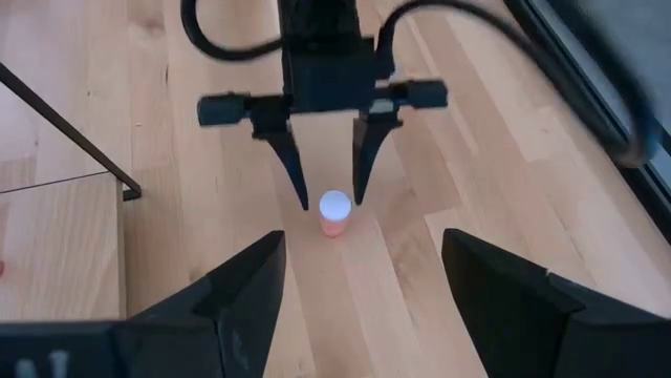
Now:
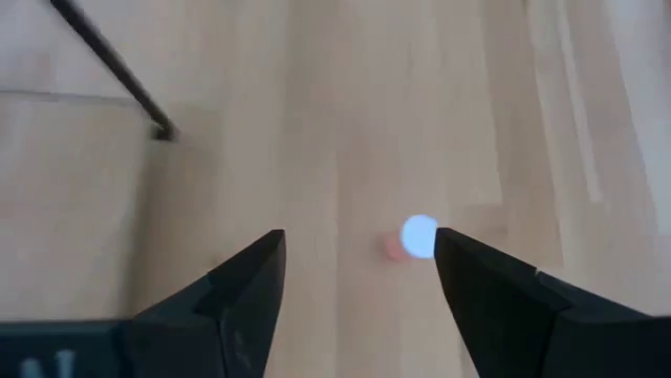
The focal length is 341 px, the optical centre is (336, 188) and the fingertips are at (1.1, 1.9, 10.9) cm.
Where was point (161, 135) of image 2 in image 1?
[131, 196]
